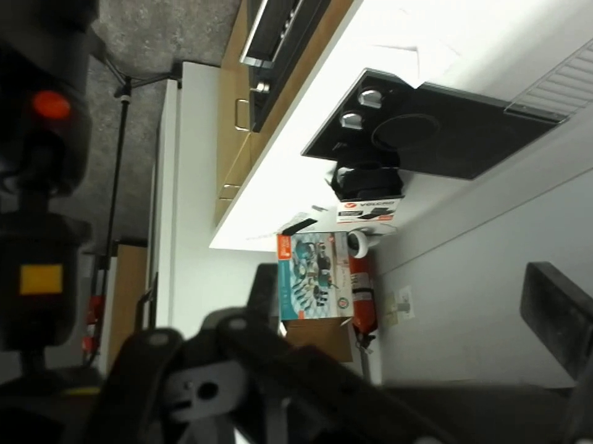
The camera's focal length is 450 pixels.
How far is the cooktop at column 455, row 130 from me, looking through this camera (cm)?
about 97.7 cm

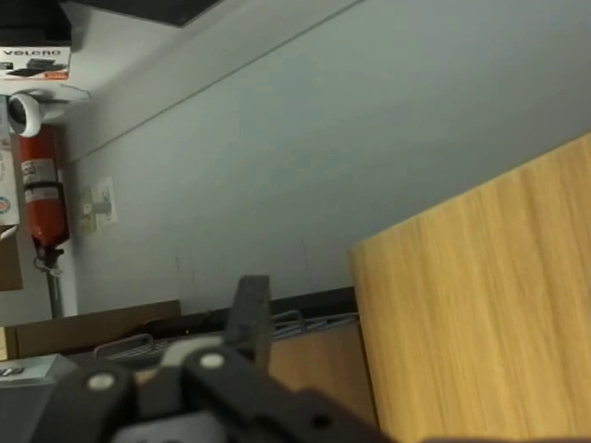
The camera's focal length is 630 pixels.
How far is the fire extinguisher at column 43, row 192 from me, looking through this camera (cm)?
about 163.8 cm

